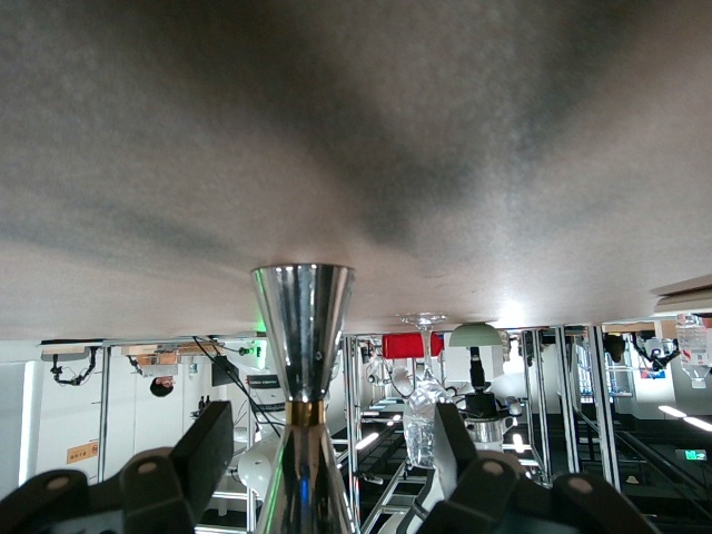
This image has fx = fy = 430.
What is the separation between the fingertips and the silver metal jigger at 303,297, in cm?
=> 5.5 cm.
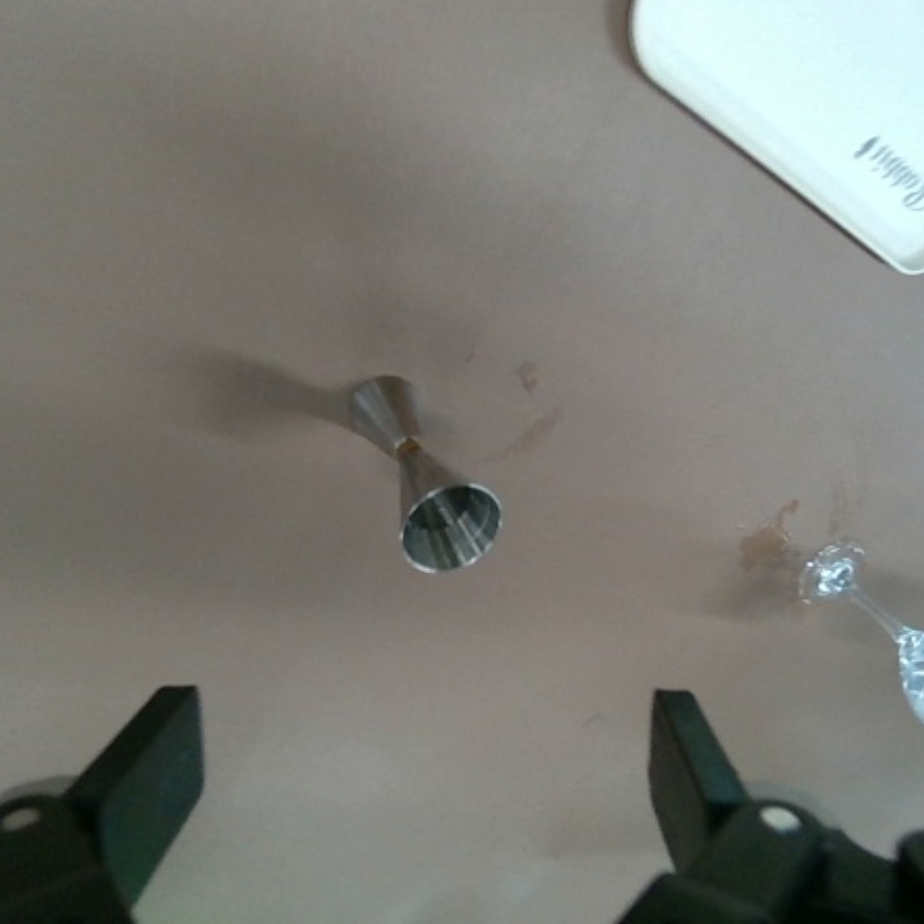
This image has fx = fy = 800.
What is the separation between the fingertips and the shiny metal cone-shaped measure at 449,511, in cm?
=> 20.0 cm.
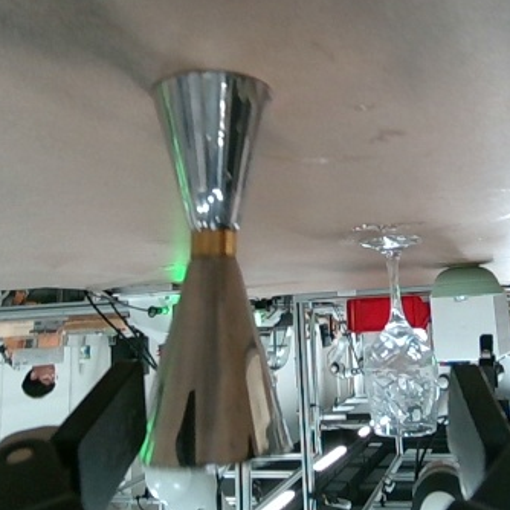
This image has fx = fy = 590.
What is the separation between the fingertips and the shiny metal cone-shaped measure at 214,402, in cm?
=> 2.2 cm.
